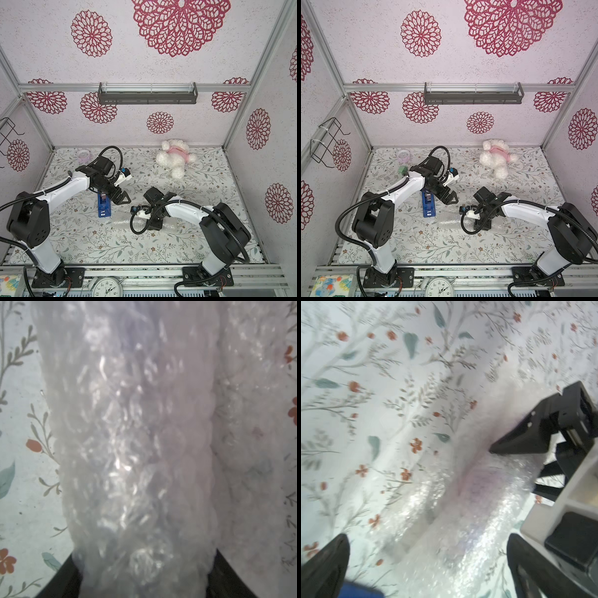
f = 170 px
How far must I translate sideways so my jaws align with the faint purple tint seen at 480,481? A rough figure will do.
right by 67 mm
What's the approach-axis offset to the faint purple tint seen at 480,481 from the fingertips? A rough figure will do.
~117 mm
